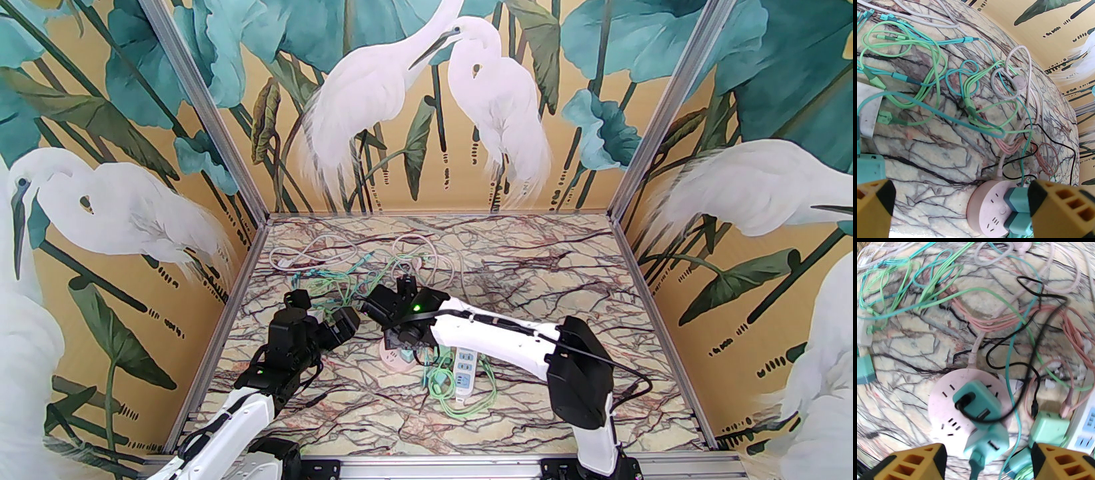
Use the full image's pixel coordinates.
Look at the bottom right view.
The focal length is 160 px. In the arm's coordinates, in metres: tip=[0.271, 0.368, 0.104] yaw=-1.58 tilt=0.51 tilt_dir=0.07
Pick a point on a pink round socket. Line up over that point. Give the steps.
Pink round socket: at (942, 404)
Where the gripper would land: (995, 417)
Error right in the image ≈ -0.062 m
Error up in the image ≈ 0.003 m
Image right, in the arm's axes = (cos(yaw), sin(yaw)) = (cos(-1.58), sin(-1.58)) = (-0.009, -1.000)
Image up, in the arm's axes = (-sin(yaw), cos(yaw)) = (1.000, -0.009)
Move = error right × image right + error up × image up = -0.062 × (-0.009, -1.000) + 0.003 × (1.000, -0.009) = (0.004, 0.062) m
Goal = tip + move = (0.271, 0.368) + (0.004, 0.062) = (0.275, 0.430) m
Distance to move = √(0.004² + 0.062²) = 0.062 m
Lined up before the move (within 0.02 m)? 0.062 ≥ 0.02, so no
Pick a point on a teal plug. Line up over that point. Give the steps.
Teal plug: at (977, 397)
Where the gripper would land: (995, 417)
Error right in the image ≈ -0.016 m
Error up in the image ≈ 0.019 m
Image right, in the arm's axes = (cos(yaw), sin(yaw)) = (cos(-1.58), sin(-1.58)) = (-0.009, -1.000)
Image up, in the arm's axes = (-sin(yaw), cos(yaw)) = (1.000, -0.009)
Move = error right × image right + error up × image up = -0.016 × (-0.009, -1.000) + 0.019 × (1.000, -0.009) = (0.019, 0.016) m
Goal = tip + move = (0.271, 0.368) + (0.019, 0.016) = (0.290, 0.384) m
Distance to move = √(0.019² + 0.016²) = 0.025 m
Lined up before the move (within 0.02 m)? 0.025 ≥ 0.02, so no
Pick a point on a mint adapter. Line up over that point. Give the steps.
Mint adapter: at (1049, 430)
Where the gripper would land: (995, 417)
Error right in the image ≈ 0.063 m
Error up in the image ≈ -0.028 m
Image right, in the arm's axes = (cos(yaw), sin(yaw)) = (cos(-1.58), sin(-1.58)) = (-0.009, -1.000)
Image up, in the arm's axes = (-sin(yaw), cos(yaw)) = (1.000, -0.009)
Move = error right × image right + error up × image up = 0.063 × (-0.009, -1.000) + (-0.028) × (1.000, -0.009) = (-0.029, -0.063) m
Goal = tip + move = (0.271, 0.368) + (-0.029, -0.063) = (0.242, 0.305) m
Distance to move = √((-0.029)² + (-0.063)²) = 0.069 m
Lined up before the move (within 0.02 m)? 0.069 ≥ 0.02, so no
